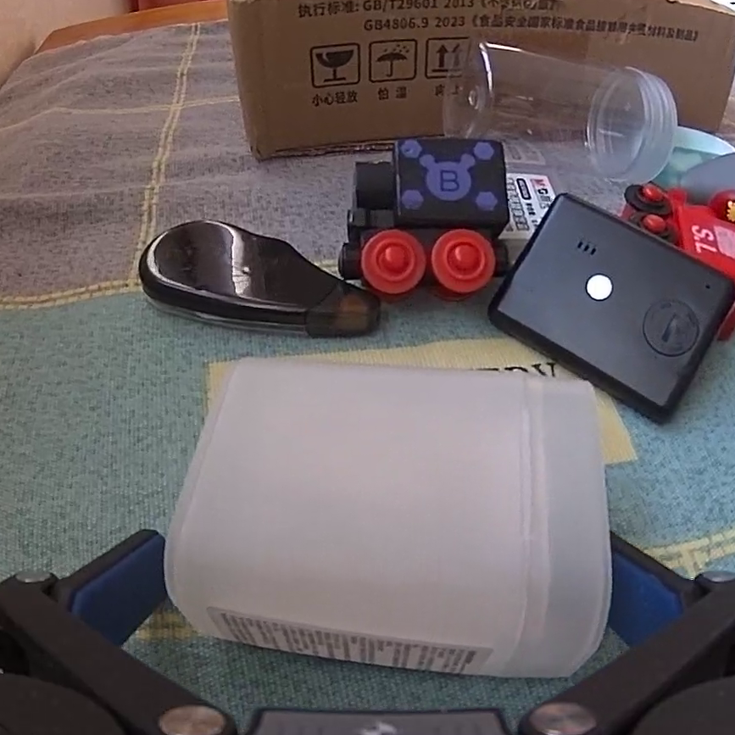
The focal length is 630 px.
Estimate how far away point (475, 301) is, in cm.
20.8
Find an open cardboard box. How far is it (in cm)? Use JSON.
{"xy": [470, 30], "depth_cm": 23.1}
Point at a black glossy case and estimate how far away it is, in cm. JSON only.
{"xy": [242, 276], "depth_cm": 19.8}
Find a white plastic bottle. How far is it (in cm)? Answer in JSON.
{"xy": [394, 514], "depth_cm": 11.7}
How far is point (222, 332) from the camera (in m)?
0.20
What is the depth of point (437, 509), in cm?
11.7
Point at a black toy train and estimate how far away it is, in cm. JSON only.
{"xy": [437, 217], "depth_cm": 18.6}
